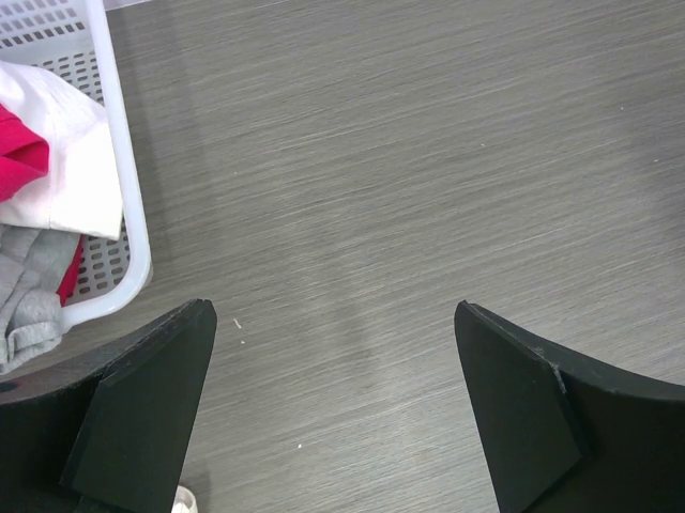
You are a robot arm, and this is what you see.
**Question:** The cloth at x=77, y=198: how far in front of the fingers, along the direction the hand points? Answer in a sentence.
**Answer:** Looking down the gripper's axis, the fingertips are behind the cloth at x=77, y=198 by 158 millimeters.

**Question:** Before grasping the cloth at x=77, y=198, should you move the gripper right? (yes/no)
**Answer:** no

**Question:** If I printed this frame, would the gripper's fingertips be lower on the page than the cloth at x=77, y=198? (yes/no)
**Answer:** Yes.

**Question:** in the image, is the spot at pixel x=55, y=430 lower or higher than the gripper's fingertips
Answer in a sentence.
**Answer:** In the image, the spot at pixel x=55, y=430 appears lower than the gripper's fingertips.

